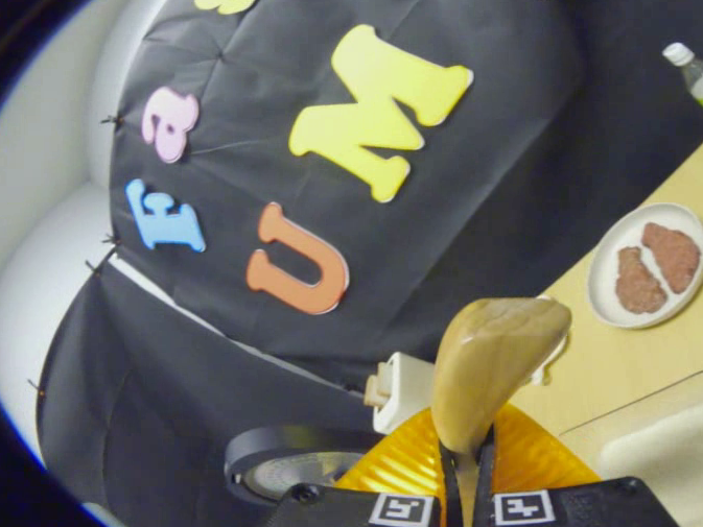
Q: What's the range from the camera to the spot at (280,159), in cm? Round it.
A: The depth is 77 centimeters.
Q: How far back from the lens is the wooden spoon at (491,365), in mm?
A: Maybe 80 millimeters.
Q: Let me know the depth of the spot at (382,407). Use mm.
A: Roughly 638 millimeters.
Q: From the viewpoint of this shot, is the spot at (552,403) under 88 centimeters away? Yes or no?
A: Yes.
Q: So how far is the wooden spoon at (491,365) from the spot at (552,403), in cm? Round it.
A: The distance is about 47 centimeters.
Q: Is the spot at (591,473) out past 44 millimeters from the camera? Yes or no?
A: Yes.
